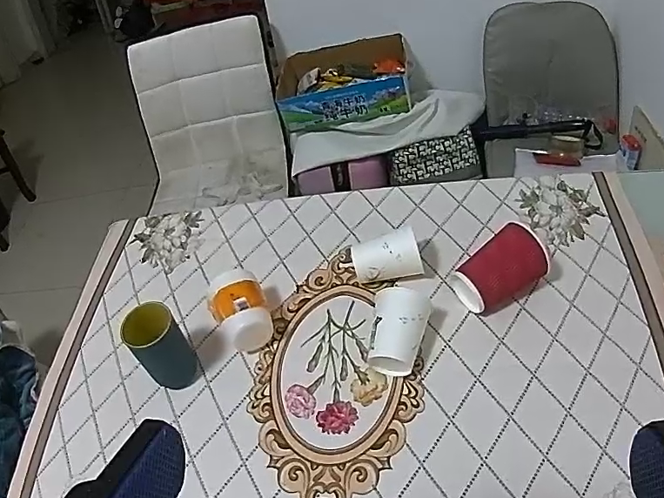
If objects in the photo were listed from top to bottom, which of the red paper cup at <514, 258> or the green cup at <157, 340> would come earlier?
Answer: The red paper cup.
Is the pixel column number of the red paper cup at <514, 258> higher than that of the image's centre column?
Answer: Yes.
Pulling the green cup at <157, 340> toward the side edge of the photo it's farthest from: left or right?
Answer: Right.
If a pointer landed on the red paper cup at <514, 258> when it was meant for the orange-and-white cup at <238, 309>, which direction would correct it, right or left?
Answer: Left.
In top-left-origin pixel coordinates, is the y of the red paper cup at <514, 258> minus the y of the green cup at <157, 340> negative or positive?
Answer: Negative.
